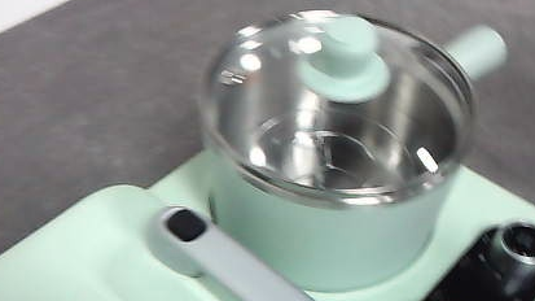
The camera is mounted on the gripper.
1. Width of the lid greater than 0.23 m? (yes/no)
no
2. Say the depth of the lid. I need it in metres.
0.315 m
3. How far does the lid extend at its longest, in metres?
0.151 m
